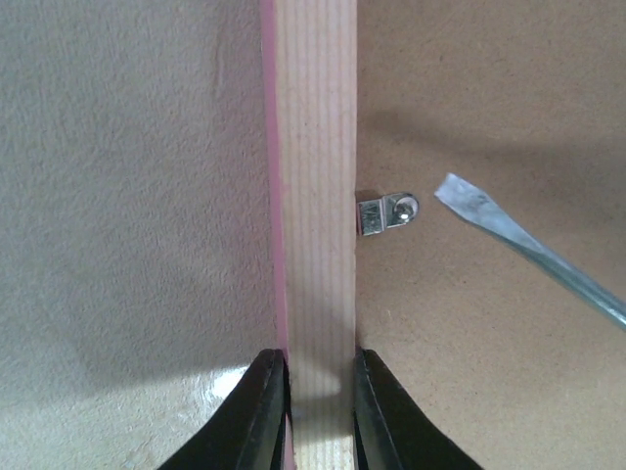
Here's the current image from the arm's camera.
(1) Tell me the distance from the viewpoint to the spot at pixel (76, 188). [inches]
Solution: Around 3.2in.
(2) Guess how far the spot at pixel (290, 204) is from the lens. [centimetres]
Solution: Around 7.0cm.
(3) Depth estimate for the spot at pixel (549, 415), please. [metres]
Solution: Around 0.115m.
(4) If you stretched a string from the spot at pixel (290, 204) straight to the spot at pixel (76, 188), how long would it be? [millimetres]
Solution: Around 48mm.
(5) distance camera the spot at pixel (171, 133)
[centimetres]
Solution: Around 8.3cm.
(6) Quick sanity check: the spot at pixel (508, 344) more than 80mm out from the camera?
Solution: Yes.
